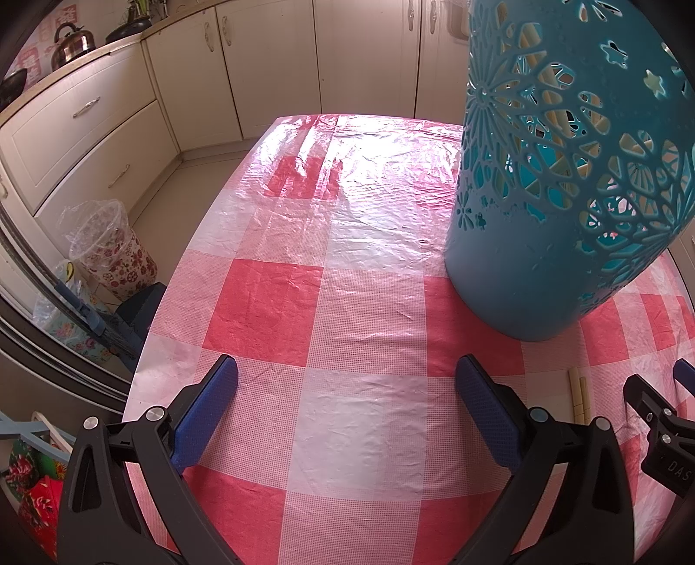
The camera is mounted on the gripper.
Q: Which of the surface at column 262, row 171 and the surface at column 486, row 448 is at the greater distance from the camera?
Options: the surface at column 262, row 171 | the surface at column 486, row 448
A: the surface at column 262, row 171
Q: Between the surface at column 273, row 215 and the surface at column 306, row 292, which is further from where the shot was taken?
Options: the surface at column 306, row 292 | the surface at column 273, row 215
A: the surface at column 273, row 215
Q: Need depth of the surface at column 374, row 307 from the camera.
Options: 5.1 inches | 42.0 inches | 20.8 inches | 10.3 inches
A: 5.1 inches
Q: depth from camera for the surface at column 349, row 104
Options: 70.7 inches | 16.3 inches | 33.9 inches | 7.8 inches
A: 33.9 inches
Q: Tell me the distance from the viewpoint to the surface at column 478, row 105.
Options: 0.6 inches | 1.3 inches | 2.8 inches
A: 2.8 inches
